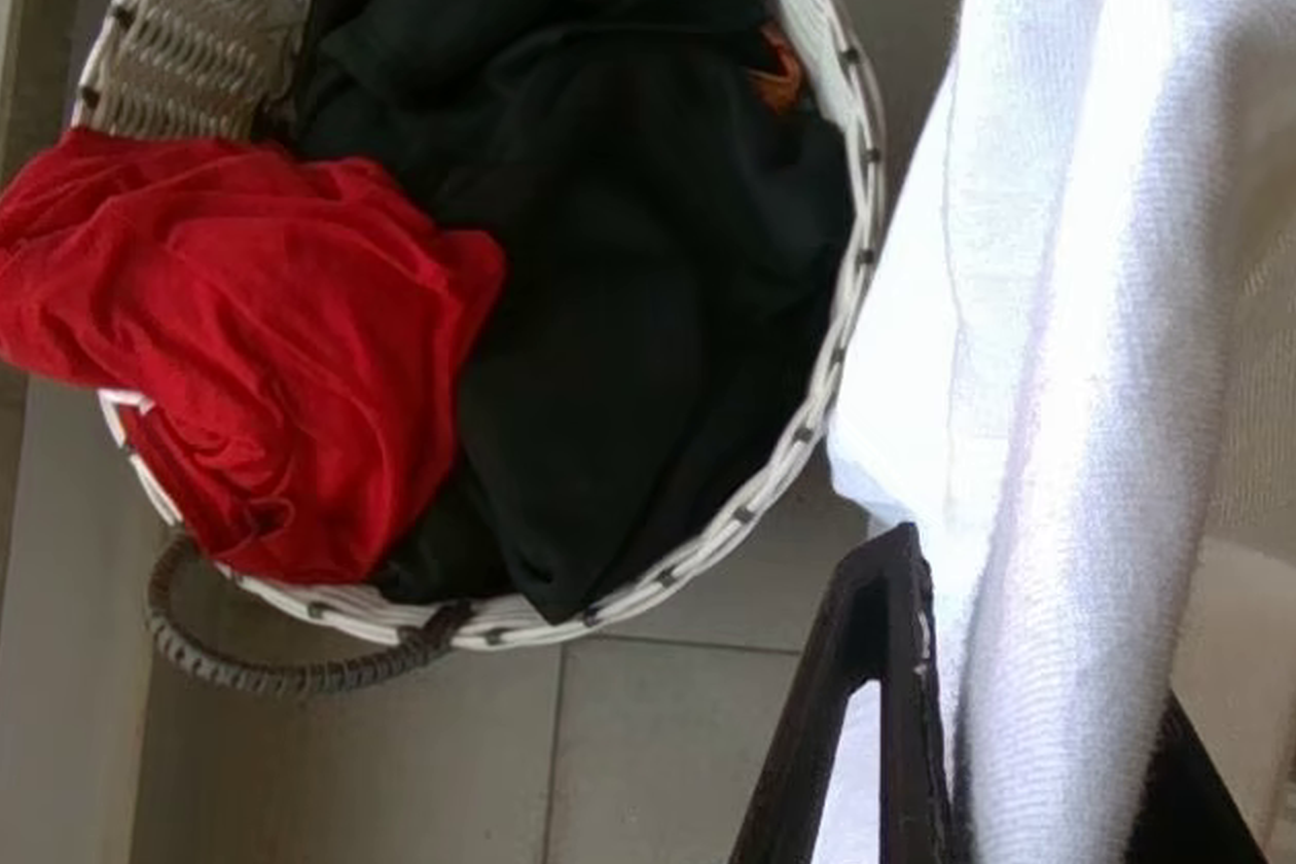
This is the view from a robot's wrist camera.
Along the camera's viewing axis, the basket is 25.1 inches out.
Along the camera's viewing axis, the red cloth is 22.3 inches out.
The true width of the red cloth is 8.9 inches.
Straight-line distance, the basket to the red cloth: 7.7 inches.
